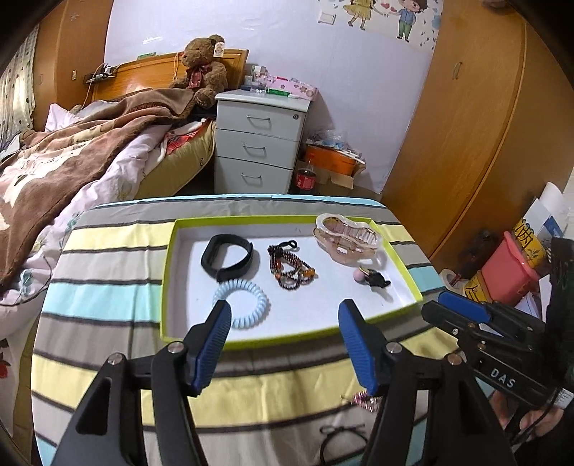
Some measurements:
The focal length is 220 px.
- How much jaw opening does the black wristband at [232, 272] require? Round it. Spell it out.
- Five centimetres.
